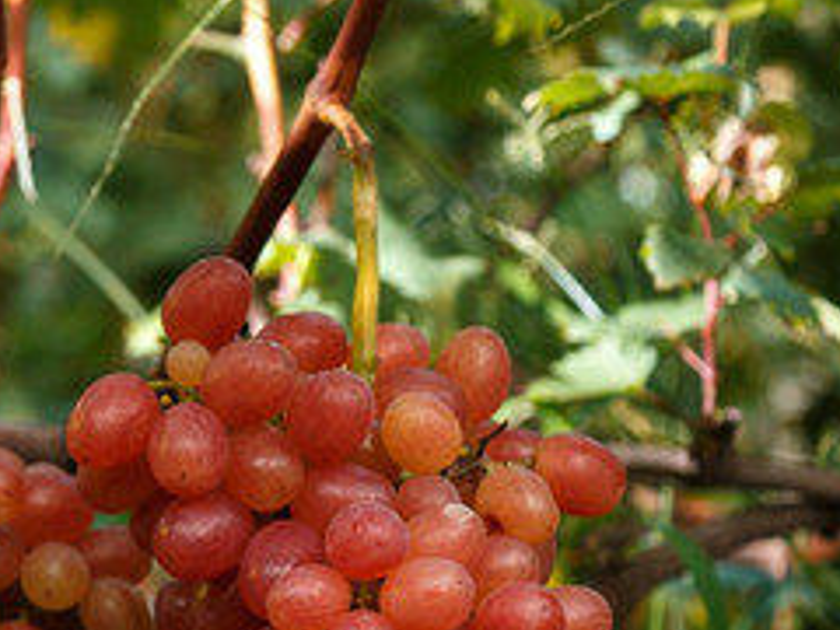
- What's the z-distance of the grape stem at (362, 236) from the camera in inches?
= 27.0
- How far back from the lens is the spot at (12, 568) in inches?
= 28.5
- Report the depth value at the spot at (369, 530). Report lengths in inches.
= 25.4
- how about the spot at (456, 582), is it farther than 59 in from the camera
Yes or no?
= No
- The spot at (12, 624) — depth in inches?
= 28.7
